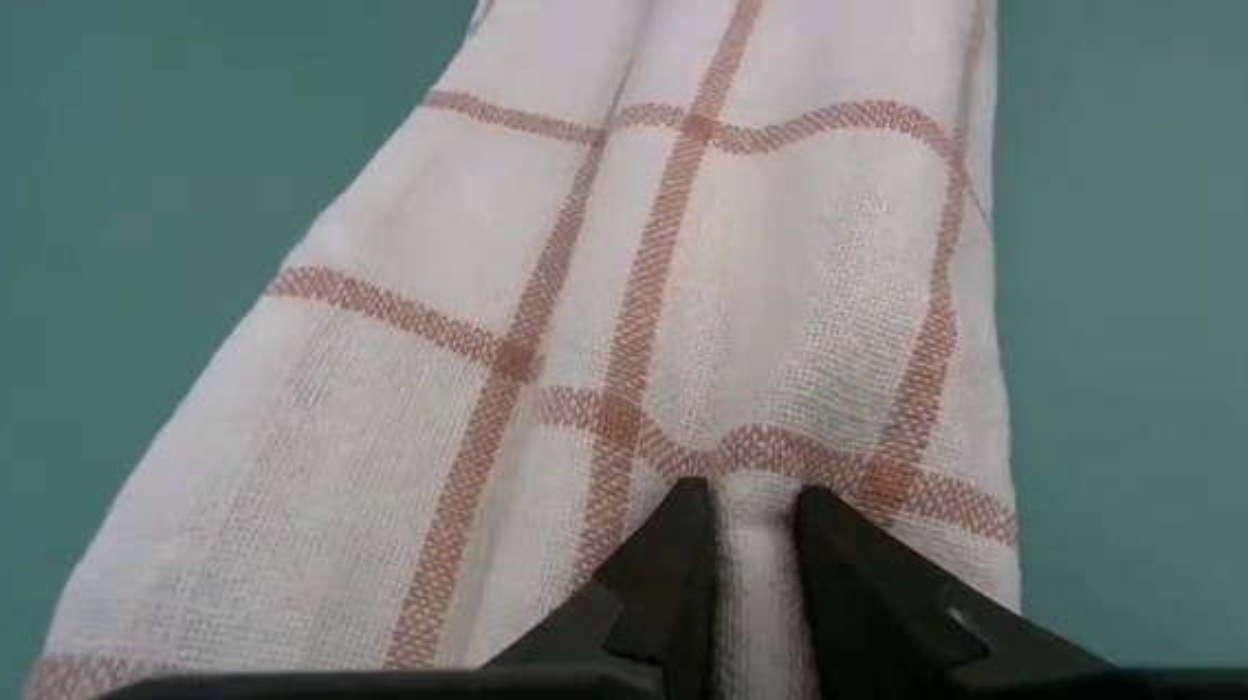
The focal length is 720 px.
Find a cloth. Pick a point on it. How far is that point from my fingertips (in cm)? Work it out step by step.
Where the fingertips would meet: pixel (752, 528), depth ≈ 11.0 cm
Cloth: pixel (632, 287), depth ≈ 11.6 cm
Forward = object depth - fingertip depth = 11.6 - 11.0 = 0.6 cm
Right of the fingertips ≈ -1.9 cm
Down from the fingertips ≈ -3.8 cm
Distance = sqrt(forward^2 + right^2 + down^2) = sqrt(0.6^2 + (-1.9)^2 + (-3.8)^2) = 4.3 cm
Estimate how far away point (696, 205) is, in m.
0.123
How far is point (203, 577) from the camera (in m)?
0.099
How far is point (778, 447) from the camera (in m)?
0.100
